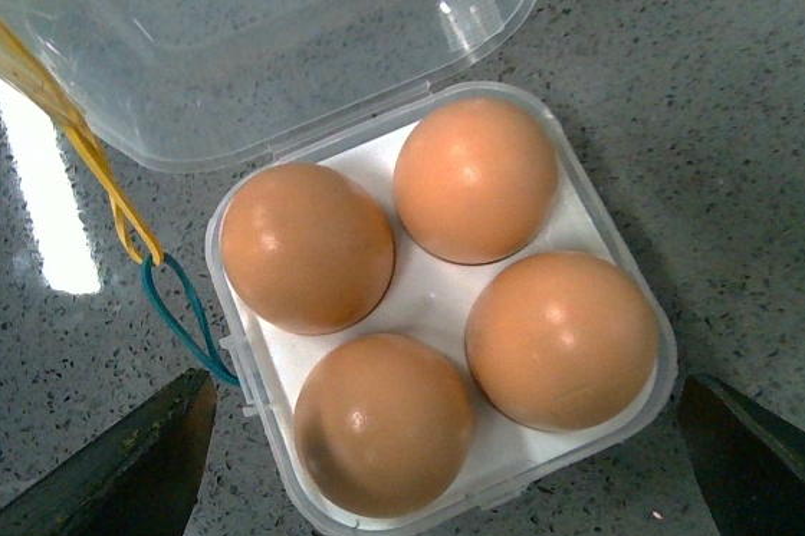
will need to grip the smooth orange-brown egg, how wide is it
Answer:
4cm
